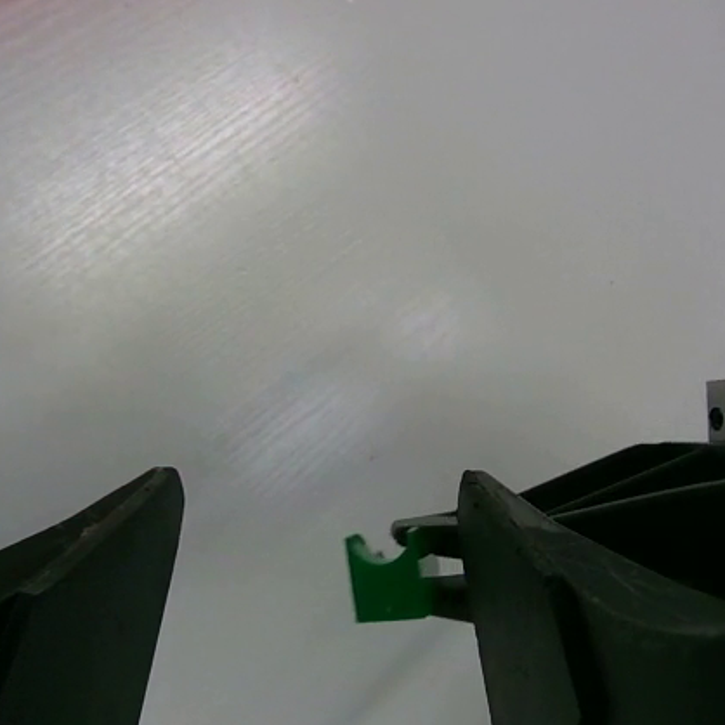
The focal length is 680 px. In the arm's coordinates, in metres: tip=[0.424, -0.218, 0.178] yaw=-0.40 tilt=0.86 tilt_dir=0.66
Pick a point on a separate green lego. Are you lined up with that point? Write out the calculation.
Separate green lego: pixel (391, 588)
Going straight down, the gripper lands at: (139, 389)
Error right in the image ~ 0.012 m
Error up in the image ~ -0.023 m
Image right, in the arm's axes = (cos(yaw), sin(yaw)) = (cos(-0.40), sin(-0.40)) = (0.921, -0.389)
Image up, in the arm's axes = (-sin(yaw), cos(yaw)) = (0.389, 0.921)
Move = error right * image right + error up * image up = 0.012 * (0.921, -0.389) + (-0.023) * (0.389, 0.921) = (0.002, -0.026) m
Target = tip + move = (0.424, -0.218) + (0.002, -0.026) = (0.426, -0.244) m
Distance to move = sqrt(0.002**2 + (-0.026)**2) = 0.026 m
Lined up (within 0.02 m)? 0.026 >= 0.02, so no
